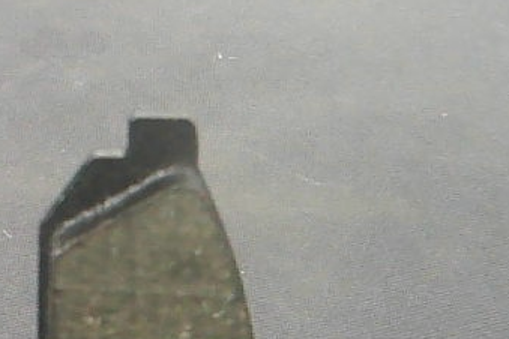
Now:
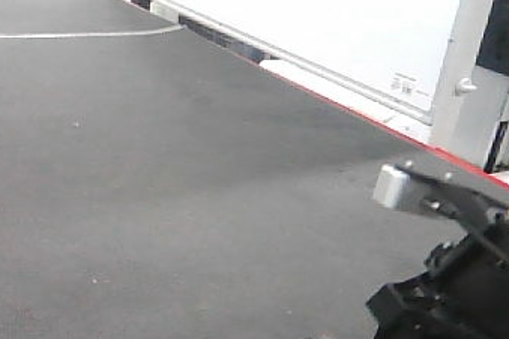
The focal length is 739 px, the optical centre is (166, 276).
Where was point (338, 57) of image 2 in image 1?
out of view
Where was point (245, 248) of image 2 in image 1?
[401, 28]
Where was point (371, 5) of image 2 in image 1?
out of view
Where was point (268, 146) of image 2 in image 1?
out of view
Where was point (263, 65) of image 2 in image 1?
out of view
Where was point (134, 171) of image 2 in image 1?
out of view
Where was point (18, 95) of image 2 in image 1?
out of view
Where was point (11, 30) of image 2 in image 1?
out of view
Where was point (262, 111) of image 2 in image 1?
out of view
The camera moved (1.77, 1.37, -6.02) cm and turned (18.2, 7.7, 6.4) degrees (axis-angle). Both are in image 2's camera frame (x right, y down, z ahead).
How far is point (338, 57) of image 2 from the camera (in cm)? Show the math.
Match in image 1: out of view, so can't triangulate
Estimated depth ≈ 127.4 cm
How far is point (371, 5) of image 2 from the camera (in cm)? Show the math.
Match in image 1: out of view, so can't triangulate
Estimated depth ≈ 119.2 cm
